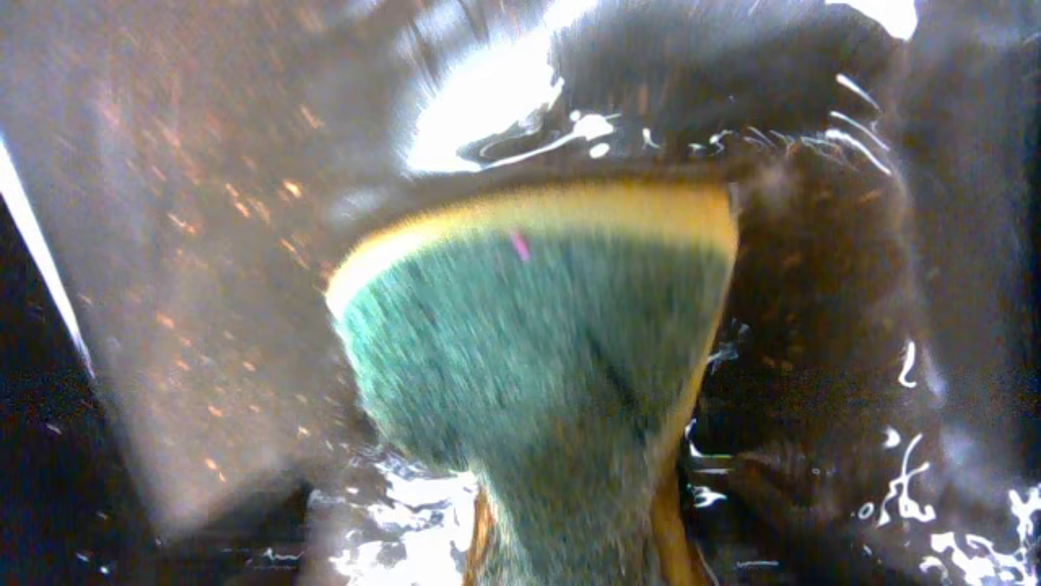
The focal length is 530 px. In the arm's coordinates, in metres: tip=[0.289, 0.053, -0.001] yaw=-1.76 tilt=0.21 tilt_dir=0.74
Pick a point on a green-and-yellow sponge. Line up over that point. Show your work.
Green-and-yellow sponge: pixel (537, 358)
Going straight down, the gripper lands at: (514, 484)
Offset right in the picture: about 0.005 m
Offset up in the picture: about 0.031 m
Picture right, in the arm's axes = (cos(yaw), sin(yaw)) = (cos(-1.76), sin(-1.76)) = (-0.188, -0.982)
Picture up, in the arm's axes = (-sin(yaw), cos(yaw)) = (0.982, -0.188)
Move = offset right * picture right + offset up * picture up = 0.005 * (-0.188, -0.982) + 0.031 * (0.982, -0.188) = (0.030, -0.011) m
New position = tip + move = (0.289, 0.053) + (0.030, -0.011) = (0.319, 0.042) m
Length of the move = sqrt(0.030^2 + (-0.011)^2) = 0.032 m
Lined up already (within 0.02 m)? 0.032 >= 0.02, so no
